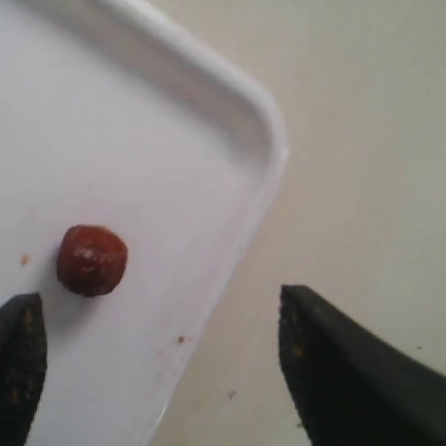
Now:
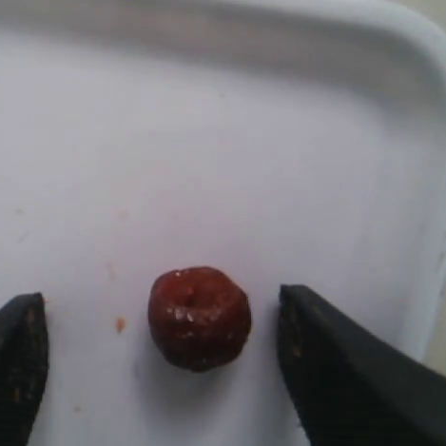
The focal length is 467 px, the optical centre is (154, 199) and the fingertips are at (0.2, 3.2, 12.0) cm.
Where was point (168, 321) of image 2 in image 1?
[78, 257]
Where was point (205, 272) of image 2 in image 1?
[103, 230]
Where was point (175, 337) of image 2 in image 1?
[81, 269]
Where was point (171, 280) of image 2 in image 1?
[82, 230]
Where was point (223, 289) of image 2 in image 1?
[115, 243]
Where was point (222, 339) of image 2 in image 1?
[110, 275]
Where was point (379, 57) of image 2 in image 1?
[234, 113]
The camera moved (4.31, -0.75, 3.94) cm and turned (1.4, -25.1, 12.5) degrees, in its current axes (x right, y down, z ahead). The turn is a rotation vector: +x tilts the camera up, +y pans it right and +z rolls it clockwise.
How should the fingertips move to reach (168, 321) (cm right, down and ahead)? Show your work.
In image 1: (78, 257)
Lens distortion: small
With the camera's turn undone = (78, 257) rotated by (-1.4, 25.1, -12.5) degrees = (302, 263)
Disparity in x = 302 - 168 = 134 px
Pixels from centre = 302 - 154 = 148 px
Depth = (focal length · move right - pixels from centre · move ahead) / disparity = (467 · 4.31 - 148 · 3.94) / 134 = (2012.77 - 583.12) / 134 = 1429.65 / 134 = 10.7 cm
Right of the camera = (x - centre x) · depth / focal length = (168 - 154) · 10.7 / 467 = 0.3 cm
Down from the camera = (y - centre y) · depth / focal length = (321 - 199) · 10.7 / 467 = 2.8 cm
From the fingertips = (right, down, depth) - fingertips = (0.3, 2.8, 10.7) - (0.2, 3.2, 12.0) = (0.1, -0.4, -1.3) cm
Would closing now pinch that exact spot? yes
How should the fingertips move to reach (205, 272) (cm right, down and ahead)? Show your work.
In image 1: (103, 230)
Lens distortion: small
With the camera's turn undone = (103, 230) rotated by (-1.4, 25.1, -12.5) degrees = (322, 231)
Disparity in x = 322 - 205 = 117 px
Pixels from centre = 322 - 154 = 168 px
Depth = (focal length · move right - pixels from centre · move ahead) / disparity = (467 · 4.31 - 168 · 3.94) / 117 = (2012.77 - 661.92) / 117 = 1350.85 / 117 = 11.5 cm
Right of the camera = (x - centre x) · depth / focal length = (205 - 154) · 11.5 / 467 = 1.3 cm
Down from the camera = (y - centre y) · depth / focal length = (272 - 199) · 11.5 / 467 = 1.8 cm
From the fingertips = (right, down, depth) - fingertips = (1.3, 1.8, 11.5) - (0.2, 3.2, 12.0) = (1.1, -1.4, -0.5) cm
Would closing now pinch that exact spot? maybe
